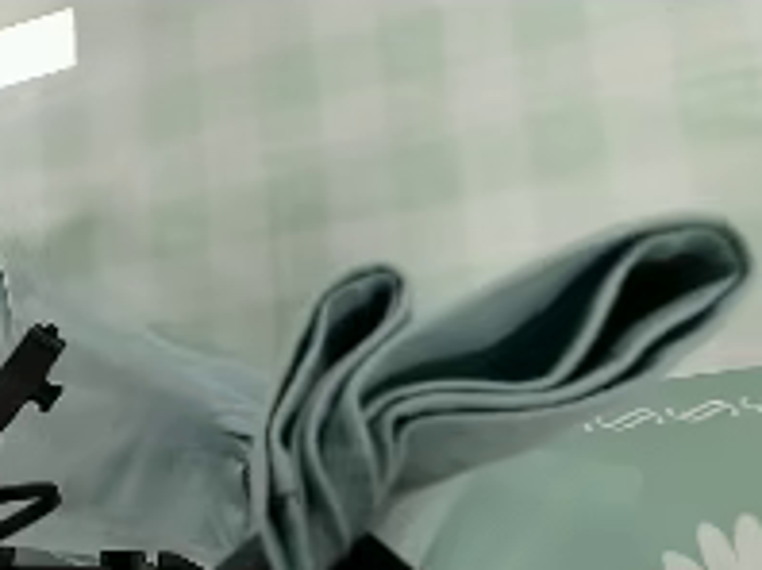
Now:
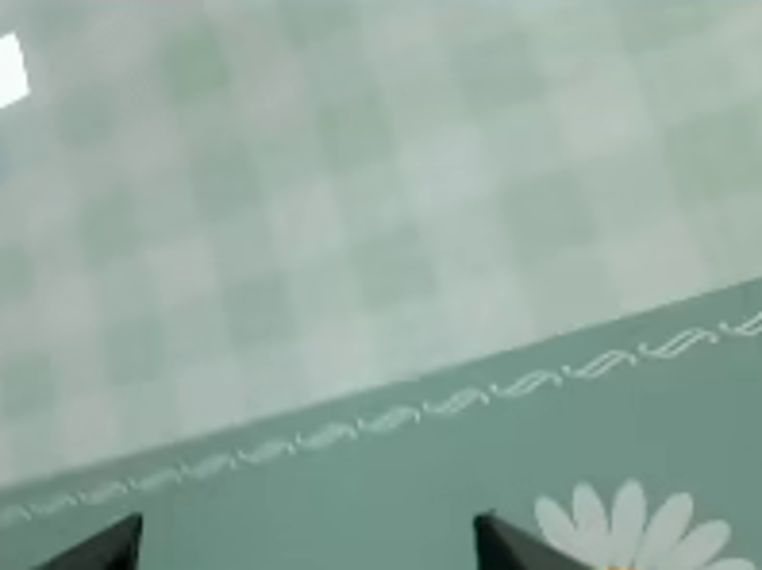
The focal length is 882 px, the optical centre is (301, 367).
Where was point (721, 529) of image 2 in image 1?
out of view
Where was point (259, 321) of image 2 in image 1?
[434, 297]
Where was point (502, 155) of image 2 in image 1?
[711, 177]
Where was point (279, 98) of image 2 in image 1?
[486, 87]
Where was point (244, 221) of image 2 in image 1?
[433, 198]
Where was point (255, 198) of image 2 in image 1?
[449, 178]
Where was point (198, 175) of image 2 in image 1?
[392, 147]
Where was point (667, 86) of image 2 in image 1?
out of view
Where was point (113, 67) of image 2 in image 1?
[315, 31]
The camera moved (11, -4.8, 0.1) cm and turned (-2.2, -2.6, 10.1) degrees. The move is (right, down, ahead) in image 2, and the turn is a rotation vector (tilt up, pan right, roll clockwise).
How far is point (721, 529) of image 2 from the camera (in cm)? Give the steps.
In image 1: out of view, so can't triangulate
Estimated depth ≈ 39.7 cm
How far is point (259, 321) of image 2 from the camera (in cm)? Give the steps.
In image 1: (434, 297)
Lens distortion: small
Corrected for the turn = (434, 297) rotated by (2.2, 2.6, -10.1) degrees = (458, 236)
Disparity in x = 458 - 259 = 199 px
Pixels from centre = 458 - 301 = 157 px
Depth = (focal length × move right - pixels from centre × move ahead) / disparity = (882 × 11 - 157 × 0.1) / 199 = (9702 - 15.7) / 199 = 9686.3 / 199 = 48.7 cm
